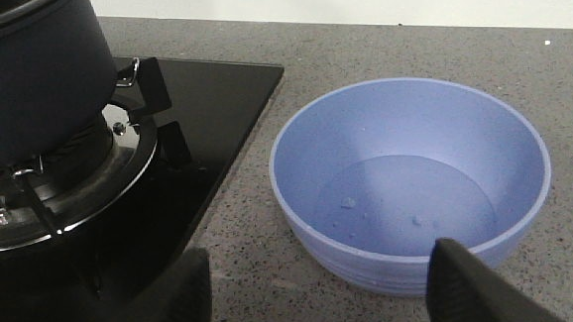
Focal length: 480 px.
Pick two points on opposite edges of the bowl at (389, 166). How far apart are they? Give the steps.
True size ≈ 14.4 cm
Edges: (291, 228), (535, 130)
Size in the image = √((535 − 291)² + (228 − 130)²) = 263 px
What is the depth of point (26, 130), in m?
0.29
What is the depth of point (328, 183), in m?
0.32
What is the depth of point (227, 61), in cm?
49.0
